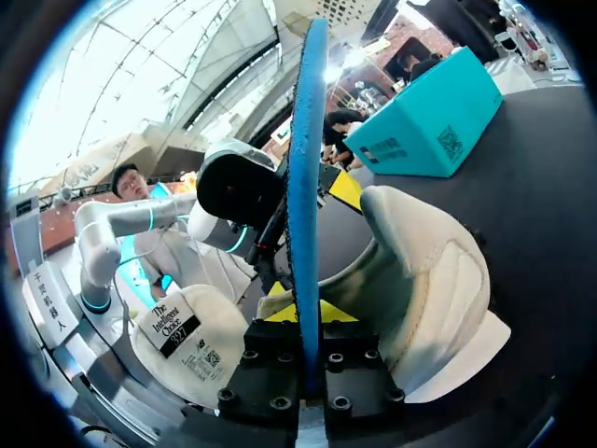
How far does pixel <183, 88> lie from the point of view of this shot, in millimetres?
approx. 3309 millimetres

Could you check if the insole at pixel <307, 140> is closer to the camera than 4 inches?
yep

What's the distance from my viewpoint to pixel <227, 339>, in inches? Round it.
approx. 4 inches

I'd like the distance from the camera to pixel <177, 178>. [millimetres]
approx. 4892 millimetres

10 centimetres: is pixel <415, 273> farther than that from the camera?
nope

